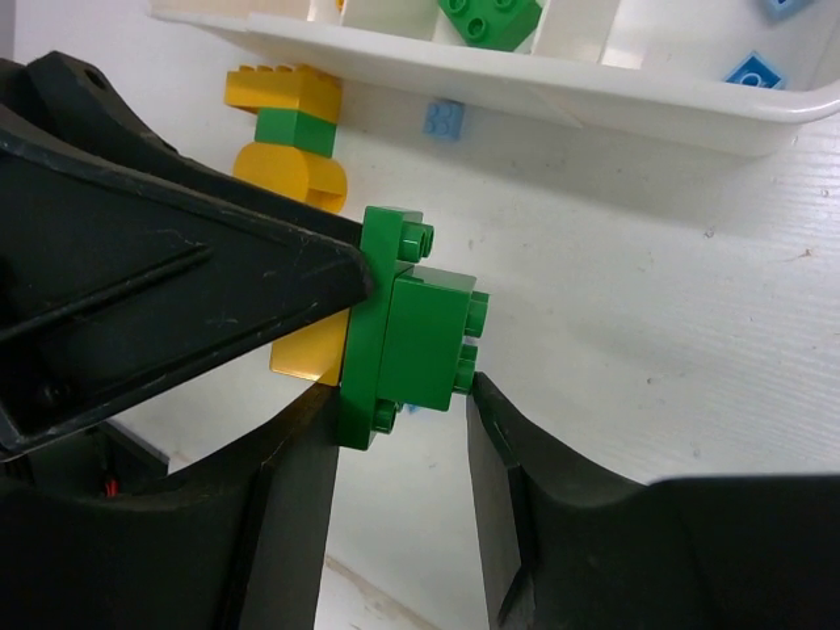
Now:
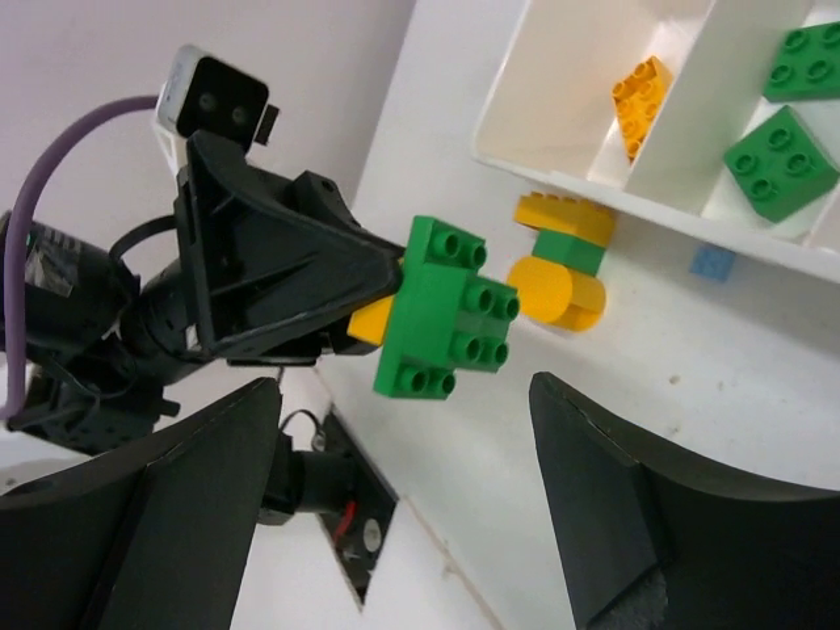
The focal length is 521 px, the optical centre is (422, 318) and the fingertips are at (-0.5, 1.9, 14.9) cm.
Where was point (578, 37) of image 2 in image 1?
out of view
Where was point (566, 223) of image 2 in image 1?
[286, 97]
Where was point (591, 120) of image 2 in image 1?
out of view
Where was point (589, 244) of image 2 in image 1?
[318, 121]
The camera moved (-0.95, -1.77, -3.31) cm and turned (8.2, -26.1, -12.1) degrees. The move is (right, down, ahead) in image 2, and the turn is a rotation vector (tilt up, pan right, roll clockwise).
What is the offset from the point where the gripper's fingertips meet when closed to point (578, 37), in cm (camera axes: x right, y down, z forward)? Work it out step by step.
In image 1: out of view, so can't triangulate
Estimated depth ≈ 31.2 cm
Right of the camera ≈ 9.5 cm
Down from the camera ≈ -17.1 cm
Offset = (right, down, depth) - fingertips = (9.5, -17.1, 31.2) - (-0.5, 1.9, 14.9) = (10.0, -19.0, 16.3) cm
If I closed now, would that point be between the fingertips? no
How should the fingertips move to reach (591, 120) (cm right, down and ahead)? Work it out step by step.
In image 1: out of view, so can't triangulate
Estimated depth ≈ 33.8 cm
Right of the camera ≈ 11.1 cm
Down from the camera ≈ -13.0 cm
Offset = (right, down, depth) - fingertips = (11.1, -13.0, 33.8) - (-0.5, 1.9, 14.9) = (11.6, -14.9, 18.9) cm
If I closed now, would that point be between the fingertips? no
